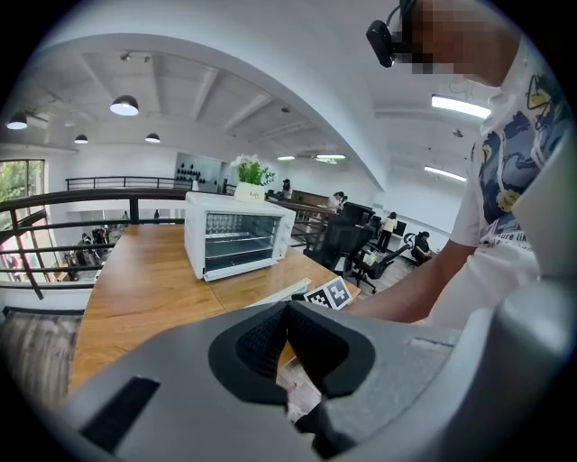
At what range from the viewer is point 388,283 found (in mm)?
2315

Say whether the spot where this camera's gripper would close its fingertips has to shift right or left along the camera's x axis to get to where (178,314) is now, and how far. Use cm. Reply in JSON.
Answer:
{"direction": "left", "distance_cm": 31.3}

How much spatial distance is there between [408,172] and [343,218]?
496.3 cm

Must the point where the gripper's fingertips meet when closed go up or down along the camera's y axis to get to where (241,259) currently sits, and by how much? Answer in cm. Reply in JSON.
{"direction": "down", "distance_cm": 6.8}

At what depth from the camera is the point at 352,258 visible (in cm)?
146.5

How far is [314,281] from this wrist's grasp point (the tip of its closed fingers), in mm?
563

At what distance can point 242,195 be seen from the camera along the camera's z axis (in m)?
0.515

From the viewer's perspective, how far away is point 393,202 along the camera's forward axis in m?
4.167

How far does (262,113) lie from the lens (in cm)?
341.4

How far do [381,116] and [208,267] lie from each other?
13.772 feet

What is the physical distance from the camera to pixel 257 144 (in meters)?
5.718

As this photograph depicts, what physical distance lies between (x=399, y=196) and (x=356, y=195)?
163.4 centimetres

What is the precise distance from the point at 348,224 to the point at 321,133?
4170mm

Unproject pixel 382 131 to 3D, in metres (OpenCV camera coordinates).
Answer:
(2.642, -2.721, 2.796)

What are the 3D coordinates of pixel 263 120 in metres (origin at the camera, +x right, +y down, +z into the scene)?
(-0.784, -3.696, 3.832)

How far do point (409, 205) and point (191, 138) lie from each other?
8.315 metres

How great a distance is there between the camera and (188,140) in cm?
388.6

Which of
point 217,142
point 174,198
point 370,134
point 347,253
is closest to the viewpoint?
point 174,198

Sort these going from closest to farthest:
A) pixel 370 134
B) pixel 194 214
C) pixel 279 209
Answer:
pixel 194 214
pixel 279 209
pixel 370 134

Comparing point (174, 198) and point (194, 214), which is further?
point (174, 198)

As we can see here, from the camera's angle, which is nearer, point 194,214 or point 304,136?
point 194,214

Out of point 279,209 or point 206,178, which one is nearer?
point 279,209

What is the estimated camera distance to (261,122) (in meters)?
3.962

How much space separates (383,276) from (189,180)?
7163 millimetres

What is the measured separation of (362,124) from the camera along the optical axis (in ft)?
7.128

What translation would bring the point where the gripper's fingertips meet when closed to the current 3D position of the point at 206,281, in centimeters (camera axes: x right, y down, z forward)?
(-28.1, 12.3, 30.0)

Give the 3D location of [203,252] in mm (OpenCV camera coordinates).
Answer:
(-268, 72, 393)
